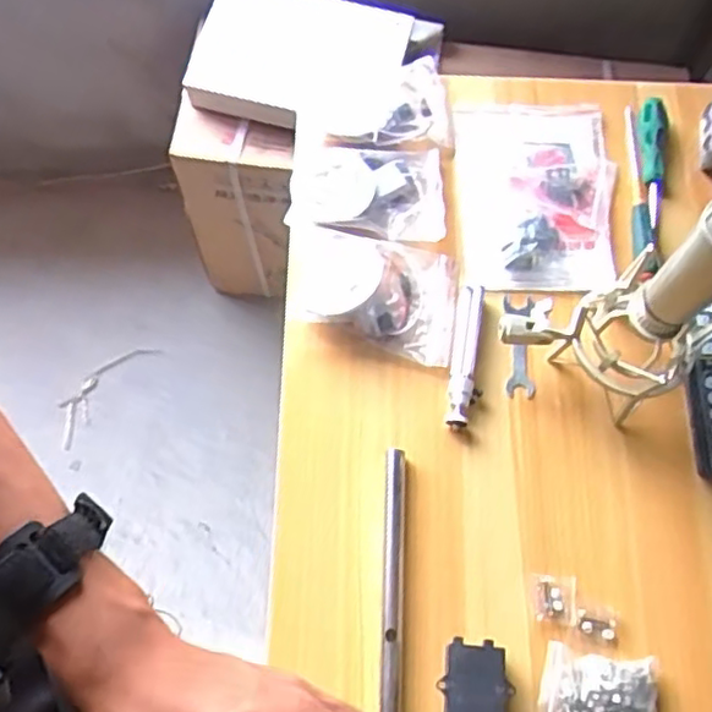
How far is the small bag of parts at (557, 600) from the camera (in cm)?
63.6
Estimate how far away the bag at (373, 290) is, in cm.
71.7
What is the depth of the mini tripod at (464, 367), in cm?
70.5
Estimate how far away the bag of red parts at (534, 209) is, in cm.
77.0
